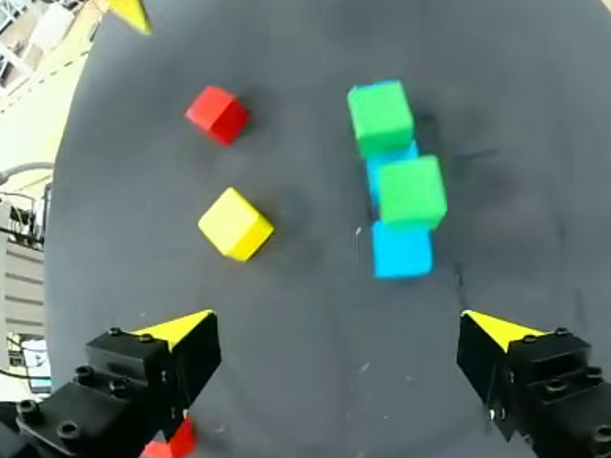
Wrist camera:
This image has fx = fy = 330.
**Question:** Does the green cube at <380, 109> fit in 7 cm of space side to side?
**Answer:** yes

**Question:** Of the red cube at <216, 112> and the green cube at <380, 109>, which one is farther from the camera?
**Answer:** That would be the red cube.

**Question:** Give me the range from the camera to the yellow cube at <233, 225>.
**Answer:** 18.9 cm.

